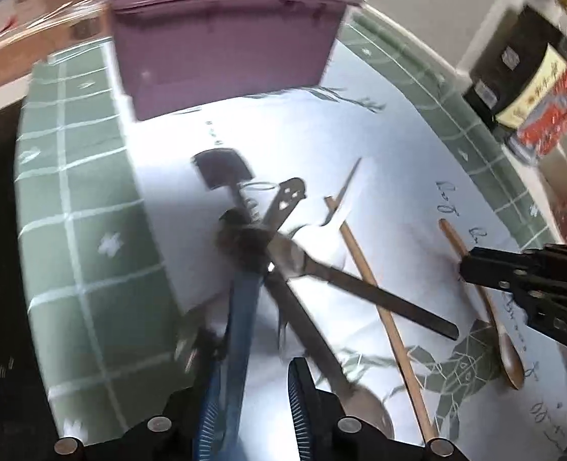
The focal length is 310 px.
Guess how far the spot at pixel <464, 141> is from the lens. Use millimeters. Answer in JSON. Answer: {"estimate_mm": 316}
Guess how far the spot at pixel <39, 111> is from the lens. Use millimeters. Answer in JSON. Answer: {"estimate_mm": 197}
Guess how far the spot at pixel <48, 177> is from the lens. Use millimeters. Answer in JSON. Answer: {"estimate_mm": 167}
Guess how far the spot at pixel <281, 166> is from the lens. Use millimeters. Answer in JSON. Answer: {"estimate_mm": 221}
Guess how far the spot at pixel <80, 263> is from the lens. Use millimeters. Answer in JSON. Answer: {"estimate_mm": 147}
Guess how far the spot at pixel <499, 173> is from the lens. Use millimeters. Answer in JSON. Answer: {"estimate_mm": 295}
